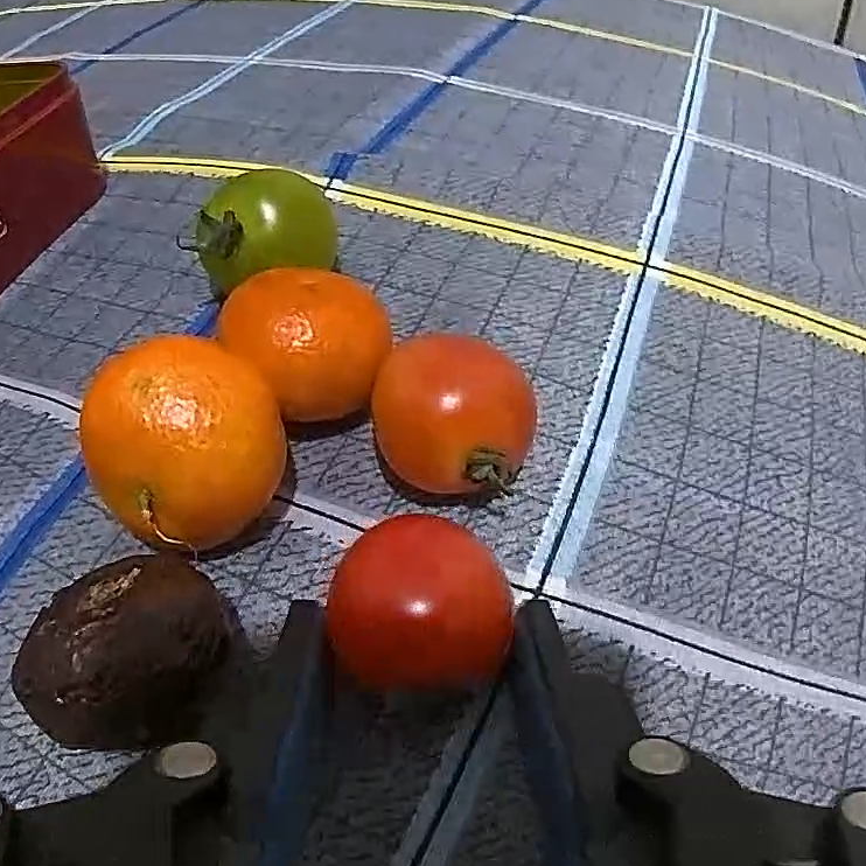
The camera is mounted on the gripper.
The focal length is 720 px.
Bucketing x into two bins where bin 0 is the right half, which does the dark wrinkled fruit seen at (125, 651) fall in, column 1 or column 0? column 1
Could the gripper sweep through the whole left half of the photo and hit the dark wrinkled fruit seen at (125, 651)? yes
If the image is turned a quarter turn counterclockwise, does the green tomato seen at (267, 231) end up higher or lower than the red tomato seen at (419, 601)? lower
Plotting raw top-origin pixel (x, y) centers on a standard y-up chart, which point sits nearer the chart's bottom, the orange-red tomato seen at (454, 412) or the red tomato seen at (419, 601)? the orange-red tomato
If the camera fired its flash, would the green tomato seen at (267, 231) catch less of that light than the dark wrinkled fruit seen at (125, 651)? yes
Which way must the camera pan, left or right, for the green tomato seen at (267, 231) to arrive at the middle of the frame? left
